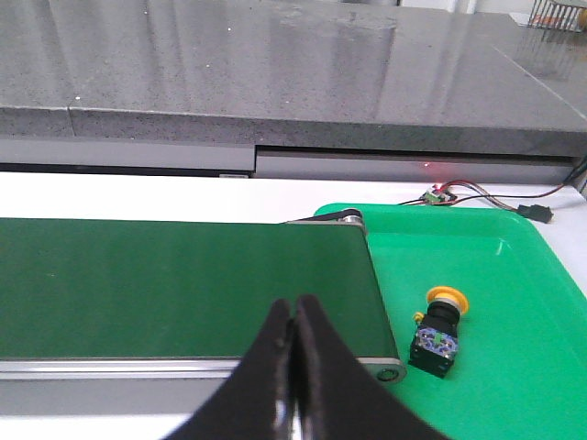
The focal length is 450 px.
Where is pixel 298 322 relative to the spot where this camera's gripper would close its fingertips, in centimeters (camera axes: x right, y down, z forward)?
(-0.1, -0.8, -1.9)

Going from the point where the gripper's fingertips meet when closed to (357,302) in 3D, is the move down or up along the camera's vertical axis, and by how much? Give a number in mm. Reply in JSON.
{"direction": "down", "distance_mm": 44}

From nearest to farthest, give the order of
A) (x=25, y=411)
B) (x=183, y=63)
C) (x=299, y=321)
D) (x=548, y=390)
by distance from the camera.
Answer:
(x=299, y=321) < (x=25, y=411) < (x=548, y=390) < (x=183, y=63)

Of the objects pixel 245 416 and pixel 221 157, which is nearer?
pixel 245 416

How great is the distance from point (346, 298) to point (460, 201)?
0.954 feet

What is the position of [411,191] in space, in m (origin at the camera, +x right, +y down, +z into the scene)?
(0.167, -0.025, 0.626)

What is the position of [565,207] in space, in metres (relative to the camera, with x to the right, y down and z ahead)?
(0.371, -0.002, 0.616)

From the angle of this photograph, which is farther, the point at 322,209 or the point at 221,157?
the point at 221,157

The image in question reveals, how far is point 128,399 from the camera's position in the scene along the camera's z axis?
36.3cm

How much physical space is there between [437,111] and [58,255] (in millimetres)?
490

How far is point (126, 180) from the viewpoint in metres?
0.595

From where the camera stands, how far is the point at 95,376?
0.319 m

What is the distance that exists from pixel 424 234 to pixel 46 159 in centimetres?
48.6

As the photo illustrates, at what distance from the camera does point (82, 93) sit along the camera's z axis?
0.573 m

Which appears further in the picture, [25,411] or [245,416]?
[25,411]

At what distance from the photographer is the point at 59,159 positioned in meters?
0.587

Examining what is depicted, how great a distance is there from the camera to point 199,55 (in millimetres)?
720

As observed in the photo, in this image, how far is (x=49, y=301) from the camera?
13.68 inches

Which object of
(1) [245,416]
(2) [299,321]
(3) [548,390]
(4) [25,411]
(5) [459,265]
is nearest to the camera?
(1) [245,416]

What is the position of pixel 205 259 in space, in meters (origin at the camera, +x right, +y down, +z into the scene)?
(-0.074, 0.044, 0.393)

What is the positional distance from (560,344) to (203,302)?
338 mm

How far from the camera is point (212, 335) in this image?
333 mm

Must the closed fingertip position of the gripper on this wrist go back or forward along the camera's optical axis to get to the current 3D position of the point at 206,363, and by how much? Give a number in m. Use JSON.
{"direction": "forward", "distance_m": 0.201}

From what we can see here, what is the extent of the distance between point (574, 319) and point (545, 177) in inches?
11.18

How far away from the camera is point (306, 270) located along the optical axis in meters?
0.392

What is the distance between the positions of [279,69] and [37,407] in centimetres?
53.8

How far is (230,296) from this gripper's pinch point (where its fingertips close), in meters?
0.255
